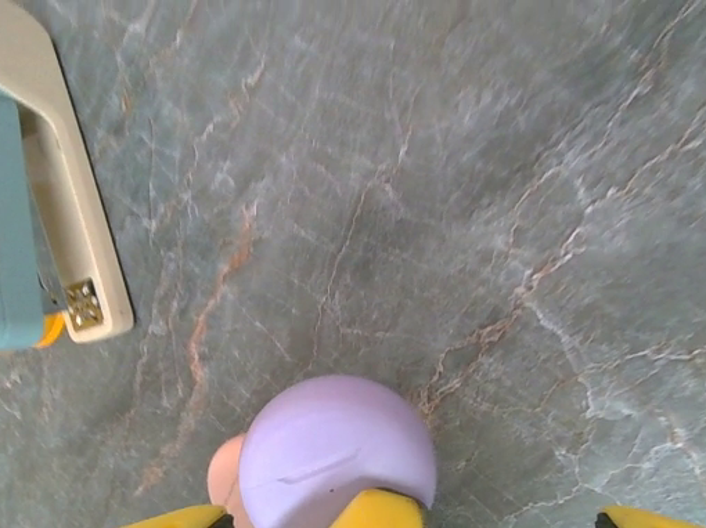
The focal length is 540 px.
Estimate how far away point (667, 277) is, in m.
0.15
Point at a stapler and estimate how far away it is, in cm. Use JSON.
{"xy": [18, 208], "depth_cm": 22.4}
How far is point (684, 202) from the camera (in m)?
0.14
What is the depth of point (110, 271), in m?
0.25
